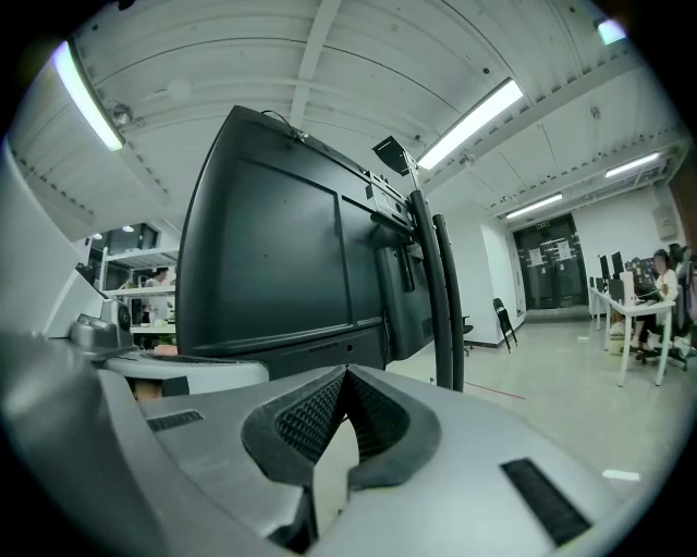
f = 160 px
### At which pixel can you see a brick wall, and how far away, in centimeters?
not visible

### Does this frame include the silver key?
no

